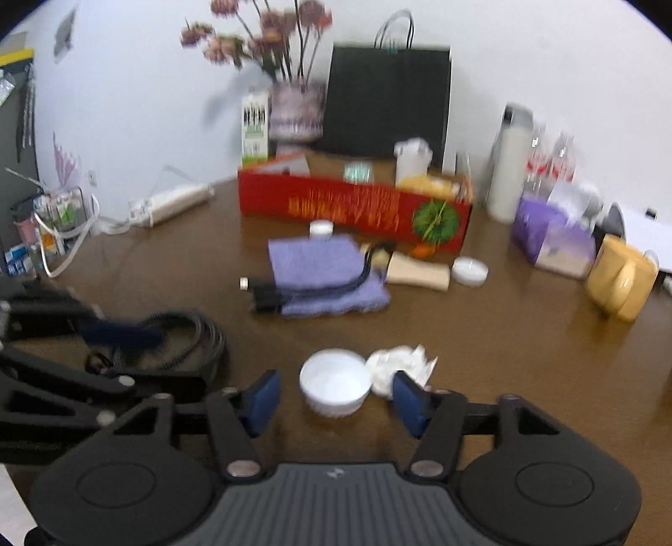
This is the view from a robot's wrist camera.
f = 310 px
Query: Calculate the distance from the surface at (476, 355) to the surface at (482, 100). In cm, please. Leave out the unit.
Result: 60.2
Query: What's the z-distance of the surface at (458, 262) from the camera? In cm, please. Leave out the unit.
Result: 32.5
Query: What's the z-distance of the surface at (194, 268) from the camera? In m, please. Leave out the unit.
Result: 0.304
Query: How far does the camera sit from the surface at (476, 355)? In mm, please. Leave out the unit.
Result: 217
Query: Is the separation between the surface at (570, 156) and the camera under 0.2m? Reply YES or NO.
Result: NO.
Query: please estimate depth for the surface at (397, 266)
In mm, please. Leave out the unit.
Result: 313
